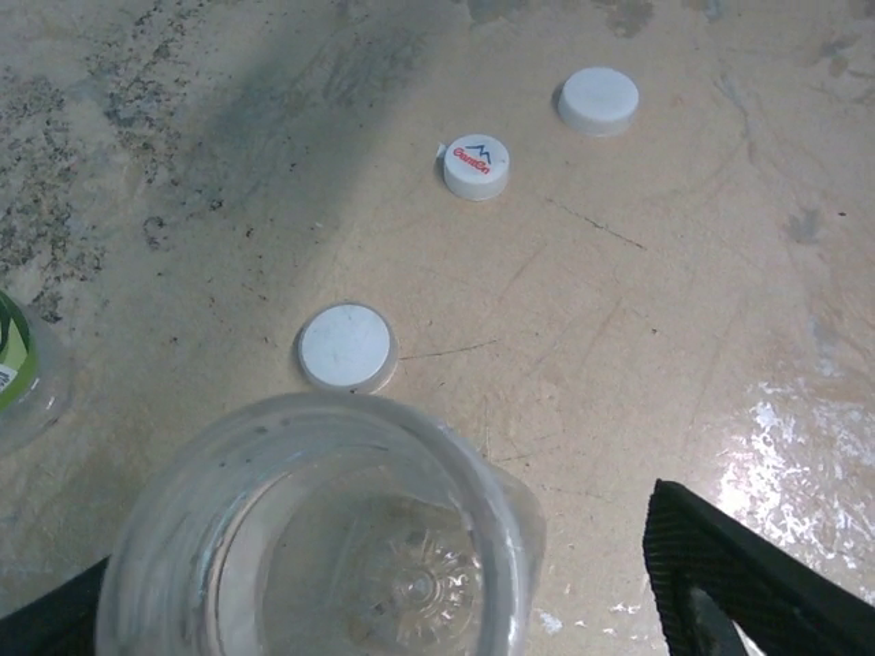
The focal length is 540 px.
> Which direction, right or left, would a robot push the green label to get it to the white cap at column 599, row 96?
right
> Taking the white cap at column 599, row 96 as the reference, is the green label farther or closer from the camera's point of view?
closer
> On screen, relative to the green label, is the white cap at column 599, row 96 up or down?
up
